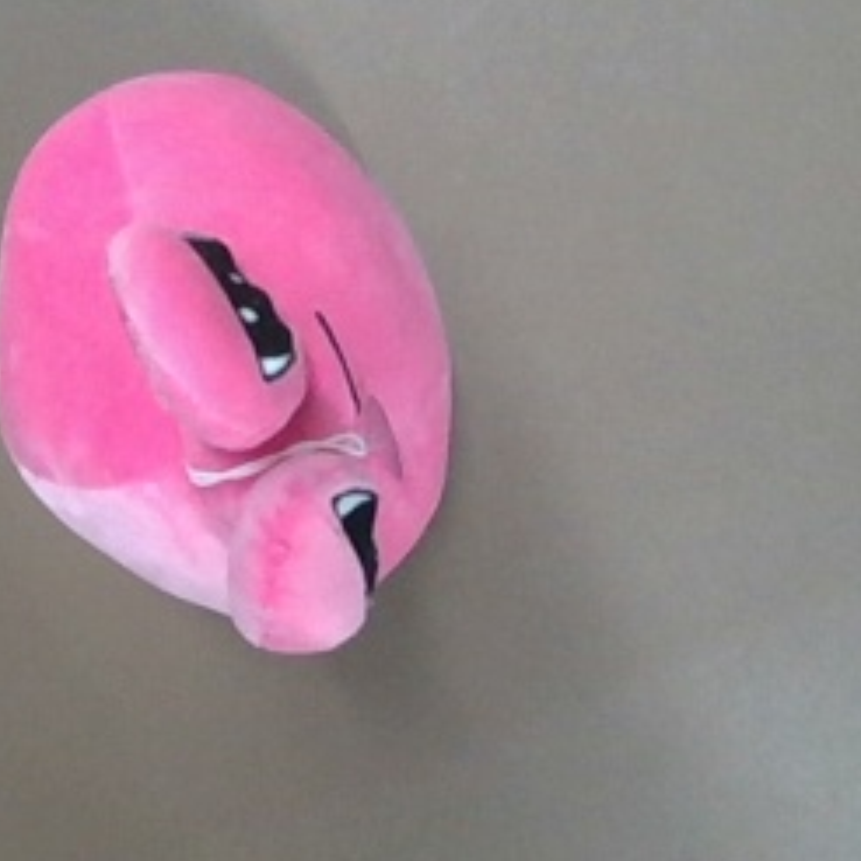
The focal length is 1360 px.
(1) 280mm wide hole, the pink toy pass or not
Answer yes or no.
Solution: Yes
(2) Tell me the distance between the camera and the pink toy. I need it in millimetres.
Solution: Its depth is about 326mm.
